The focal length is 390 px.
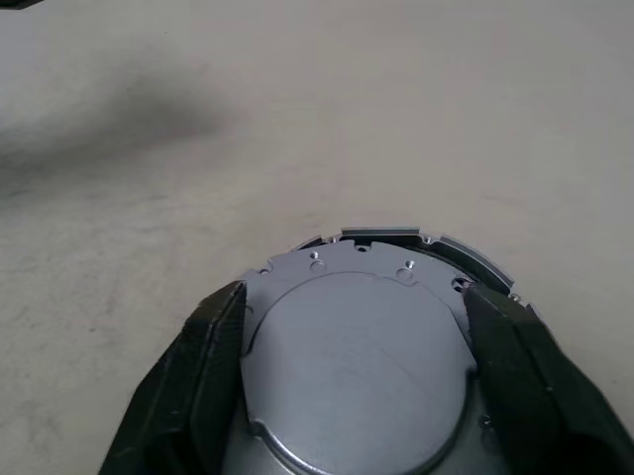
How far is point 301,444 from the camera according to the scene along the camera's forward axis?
0.074 metres

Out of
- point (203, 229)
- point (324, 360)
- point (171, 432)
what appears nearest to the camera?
point (171, 432)

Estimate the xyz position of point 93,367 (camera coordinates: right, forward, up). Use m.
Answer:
(-0.065, 0.116, -0.038)

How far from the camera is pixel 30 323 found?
0.128m

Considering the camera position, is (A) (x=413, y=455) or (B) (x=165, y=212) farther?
(B) (x=165, y=212)

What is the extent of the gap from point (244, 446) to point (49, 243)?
0.401 feet

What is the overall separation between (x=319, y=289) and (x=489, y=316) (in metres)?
0.040

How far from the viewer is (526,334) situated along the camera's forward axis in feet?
0.237

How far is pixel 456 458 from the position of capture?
7.3cm

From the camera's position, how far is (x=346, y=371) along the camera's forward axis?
3.31 inches

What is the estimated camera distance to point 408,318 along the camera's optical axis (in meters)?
0.093

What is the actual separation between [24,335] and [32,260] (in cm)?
3.4

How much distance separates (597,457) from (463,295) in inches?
1.74

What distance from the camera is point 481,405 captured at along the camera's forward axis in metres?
0.081

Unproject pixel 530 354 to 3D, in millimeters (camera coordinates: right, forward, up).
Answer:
(38, 68, -20)

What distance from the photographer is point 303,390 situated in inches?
3.23

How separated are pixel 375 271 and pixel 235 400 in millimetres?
47

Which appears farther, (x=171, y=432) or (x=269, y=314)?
(x=269, y=314)

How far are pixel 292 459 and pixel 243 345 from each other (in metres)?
0.028

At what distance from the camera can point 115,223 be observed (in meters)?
0.156

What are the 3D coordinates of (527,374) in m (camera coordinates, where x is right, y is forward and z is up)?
(0.037, 0.067, -0.024)

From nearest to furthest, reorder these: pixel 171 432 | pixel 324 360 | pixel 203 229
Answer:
pixel 171 432 < pixel 324 360 < pixel 203 229

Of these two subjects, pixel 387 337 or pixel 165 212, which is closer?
pixel 387 337
